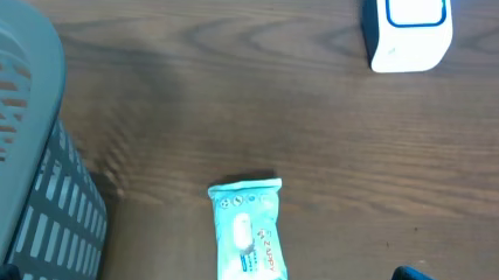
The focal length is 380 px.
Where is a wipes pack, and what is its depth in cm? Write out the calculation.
Position in the image: (251, 268)
Edge pixels: (218, 243), (278, 238)
Size in the image = sqrt((278 - 218)^2 + (243 - 238)^2) = 60 px
True size ≈ 6.5 cm
Depth = focal length * true size / size in the image = 380 * 6.5 / 60 = 41.2 cm
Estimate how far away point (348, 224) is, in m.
0.436
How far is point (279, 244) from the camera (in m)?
0.432
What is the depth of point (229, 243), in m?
0.406
